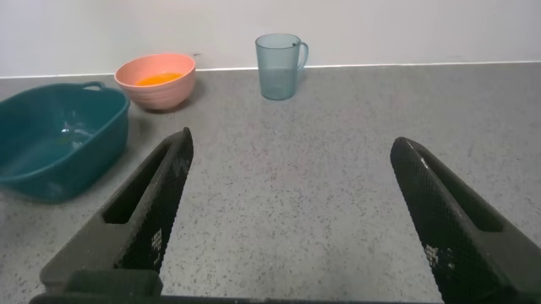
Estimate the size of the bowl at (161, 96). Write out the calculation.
Real span ≈ 14.1 cm
Edge pixels: (117, 81), (194, 81)
Span in pixels = 194 − 117 = 77 px
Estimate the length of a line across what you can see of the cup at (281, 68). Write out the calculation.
Real span ≈ 12.9 cm
Edge pixels: (281, 34), (281, 100)
Span in pixels = 100 − 34 = 66 px
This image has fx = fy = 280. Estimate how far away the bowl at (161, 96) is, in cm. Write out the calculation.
Distance = focal length × real span / span in pixels = 280 × 14.1 / 77 = 51.3 cm
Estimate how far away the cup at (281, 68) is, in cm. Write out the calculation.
Distance = focal length × real span / span in pixels = 280 × 12.9 / 66 = 54.7 cm
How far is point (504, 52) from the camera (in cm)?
65.7
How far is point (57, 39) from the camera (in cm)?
62.6
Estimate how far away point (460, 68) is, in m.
0.644
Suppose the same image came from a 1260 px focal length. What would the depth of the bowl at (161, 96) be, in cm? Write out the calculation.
Distance = focal length × real span / span in pixels = 1260 × 14.1 / 77 = 230.7 cm
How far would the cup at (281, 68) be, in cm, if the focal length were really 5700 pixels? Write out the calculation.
Distance = focal length × real span / span in pixels = 5700 × 12.9 / 66 = 1114.1 cm
